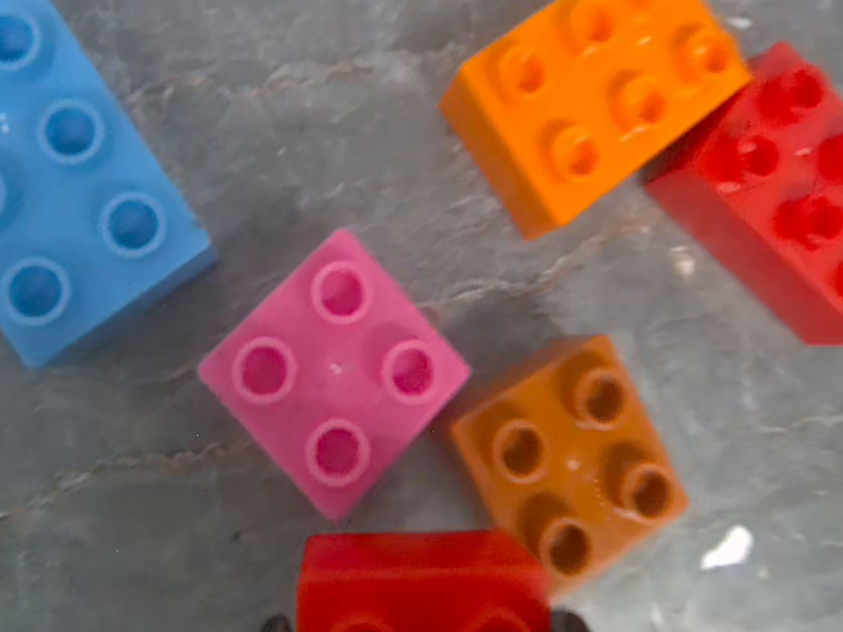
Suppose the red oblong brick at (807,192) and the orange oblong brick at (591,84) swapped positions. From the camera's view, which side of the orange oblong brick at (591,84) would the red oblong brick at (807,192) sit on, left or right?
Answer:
left
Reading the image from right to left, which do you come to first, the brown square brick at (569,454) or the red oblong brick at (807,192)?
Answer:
the red oblong brick
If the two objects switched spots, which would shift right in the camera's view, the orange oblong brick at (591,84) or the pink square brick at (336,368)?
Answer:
the pink square brick
